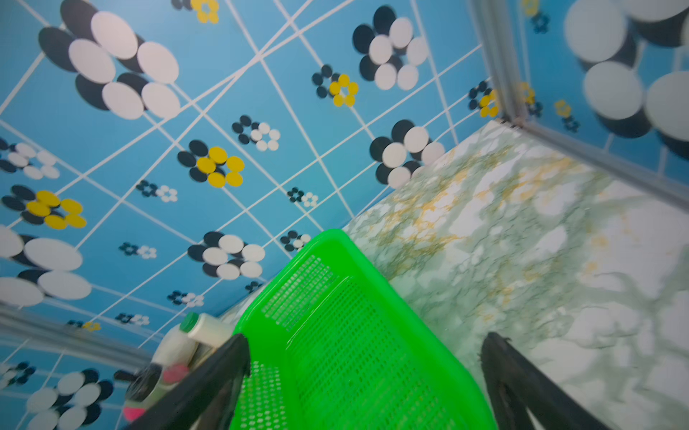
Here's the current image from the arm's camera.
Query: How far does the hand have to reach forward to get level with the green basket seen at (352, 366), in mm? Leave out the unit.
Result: 150
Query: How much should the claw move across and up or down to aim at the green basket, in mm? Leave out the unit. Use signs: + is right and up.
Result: -8, -249
